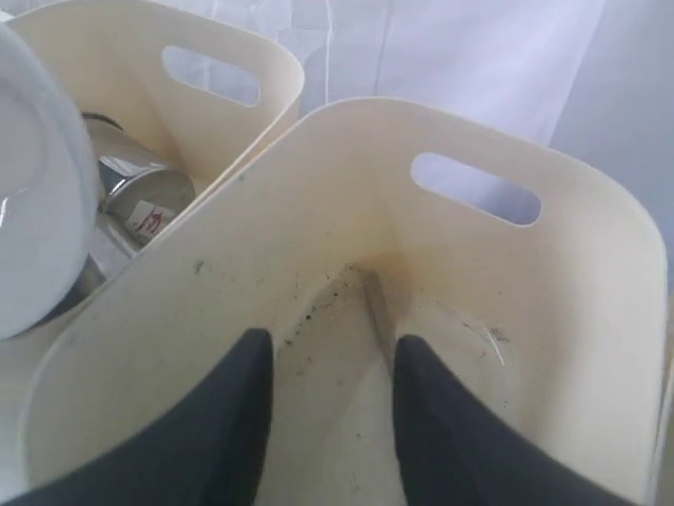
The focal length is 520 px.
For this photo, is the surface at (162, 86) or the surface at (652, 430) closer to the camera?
surface at (652, 430)
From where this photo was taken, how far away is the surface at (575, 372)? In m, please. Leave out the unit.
0.243
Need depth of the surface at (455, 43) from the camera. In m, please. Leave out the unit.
0.404
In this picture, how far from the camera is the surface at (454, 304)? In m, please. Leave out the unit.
0.358
